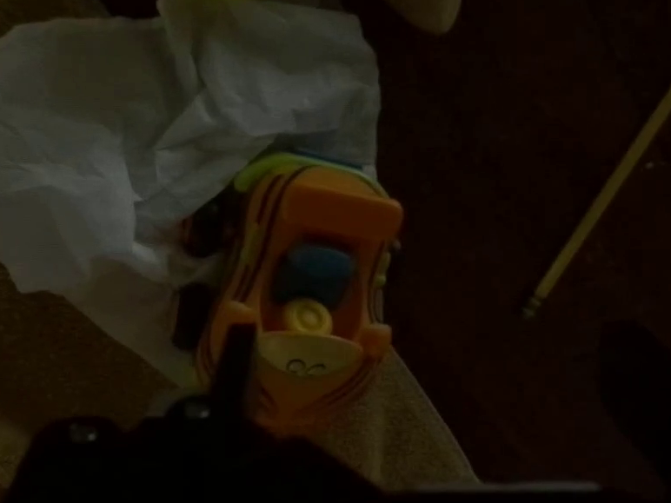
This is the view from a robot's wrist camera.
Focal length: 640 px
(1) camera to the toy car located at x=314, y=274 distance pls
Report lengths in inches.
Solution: 9.8 in.
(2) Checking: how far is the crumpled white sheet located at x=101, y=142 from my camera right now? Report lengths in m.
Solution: 0.241 m.
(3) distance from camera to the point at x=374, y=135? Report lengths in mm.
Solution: 290 mm.
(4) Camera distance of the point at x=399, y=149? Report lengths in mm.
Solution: 301 mm.
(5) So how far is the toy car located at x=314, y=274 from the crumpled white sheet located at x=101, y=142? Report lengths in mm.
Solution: 96 mm.
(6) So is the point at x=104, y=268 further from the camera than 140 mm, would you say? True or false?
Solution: True.
